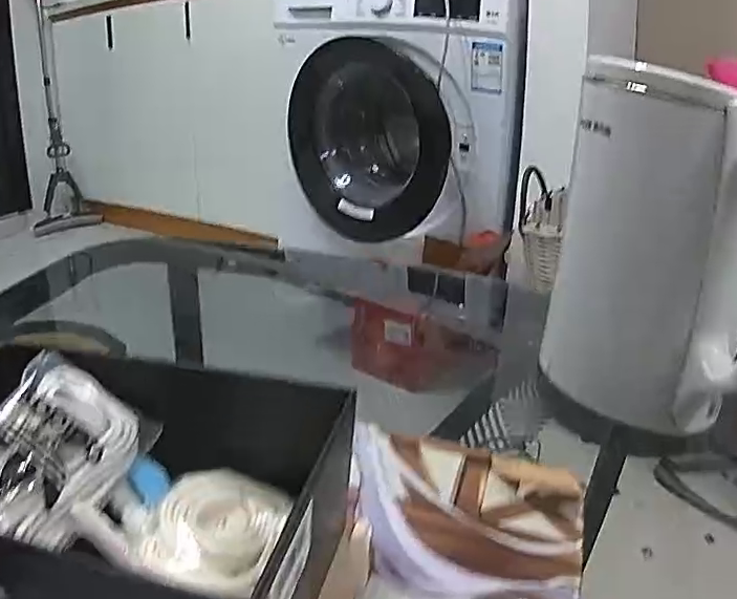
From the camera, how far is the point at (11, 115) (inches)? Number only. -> 85.0
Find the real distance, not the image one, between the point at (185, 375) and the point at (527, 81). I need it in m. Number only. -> 1.213
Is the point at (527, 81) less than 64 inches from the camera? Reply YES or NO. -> YES
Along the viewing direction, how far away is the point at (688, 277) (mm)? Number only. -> 362
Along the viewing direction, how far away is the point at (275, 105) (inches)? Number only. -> 67.3
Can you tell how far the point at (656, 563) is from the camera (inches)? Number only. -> 11.3
